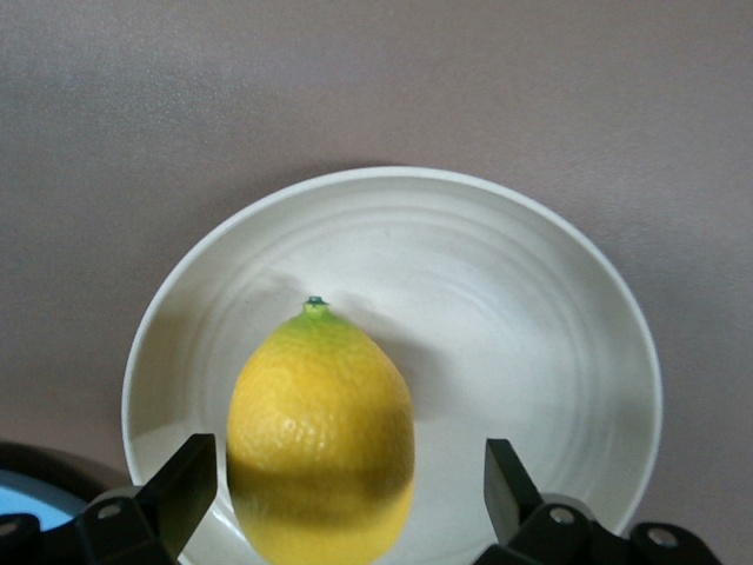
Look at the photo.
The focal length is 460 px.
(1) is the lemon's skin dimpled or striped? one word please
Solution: dimpled
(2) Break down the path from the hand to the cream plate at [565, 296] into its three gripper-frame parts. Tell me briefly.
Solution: It's 77 millimeters right, 59 millimeters up and 6 millimeters forward.
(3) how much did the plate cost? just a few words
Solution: can't tell from the photo
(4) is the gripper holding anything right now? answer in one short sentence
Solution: no, its jaws are open and it doesn't seem to be holding anything.
